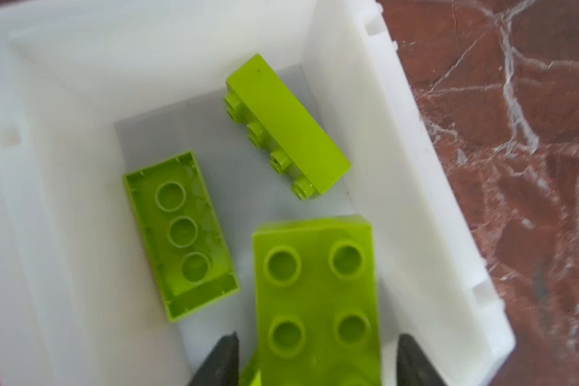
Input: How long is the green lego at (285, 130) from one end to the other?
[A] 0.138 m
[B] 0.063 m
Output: B
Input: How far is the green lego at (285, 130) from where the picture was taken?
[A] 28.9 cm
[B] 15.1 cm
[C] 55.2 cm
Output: B
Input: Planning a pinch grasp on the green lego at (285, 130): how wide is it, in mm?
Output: 28 mm
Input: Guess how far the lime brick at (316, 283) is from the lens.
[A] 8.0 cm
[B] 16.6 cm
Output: A
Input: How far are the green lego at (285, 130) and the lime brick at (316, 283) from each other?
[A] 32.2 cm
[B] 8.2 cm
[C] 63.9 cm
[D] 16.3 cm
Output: B
